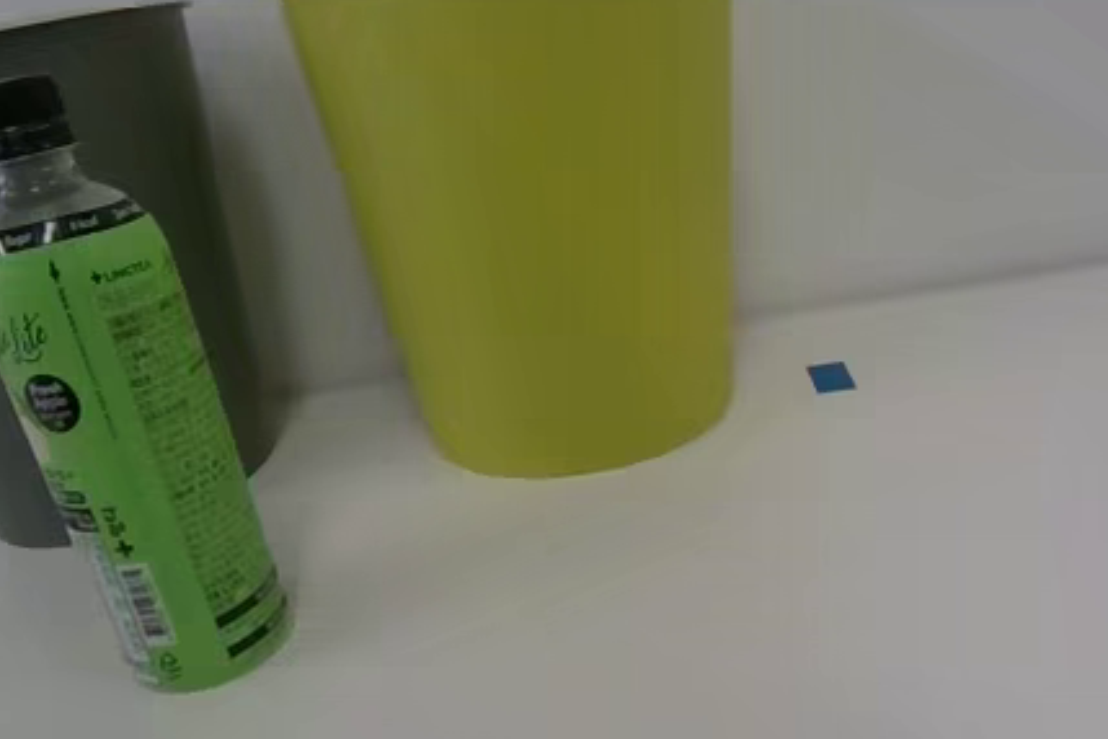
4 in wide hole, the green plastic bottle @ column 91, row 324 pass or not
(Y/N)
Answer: Y
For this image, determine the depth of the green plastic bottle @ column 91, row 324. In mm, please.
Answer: 303
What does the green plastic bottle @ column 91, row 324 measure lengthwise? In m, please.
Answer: 0.205
